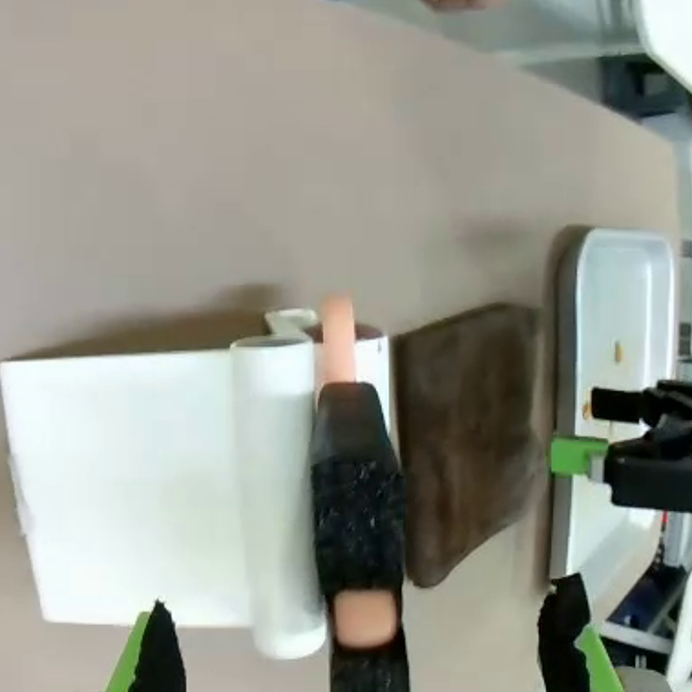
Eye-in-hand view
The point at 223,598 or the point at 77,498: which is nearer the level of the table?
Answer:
point at 77,498
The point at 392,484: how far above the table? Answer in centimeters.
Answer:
14.7
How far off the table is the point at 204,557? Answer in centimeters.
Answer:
5.6
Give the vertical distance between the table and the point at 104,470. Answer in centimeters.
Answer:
3.0
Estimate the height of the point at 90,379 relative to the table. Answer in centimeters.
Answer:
2.8
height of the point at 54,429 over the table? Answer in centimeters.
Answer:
1.6
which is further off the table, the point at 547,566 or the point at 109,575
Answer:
point at 109,575
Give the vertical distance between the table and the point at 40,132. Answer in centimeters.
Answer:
0.0
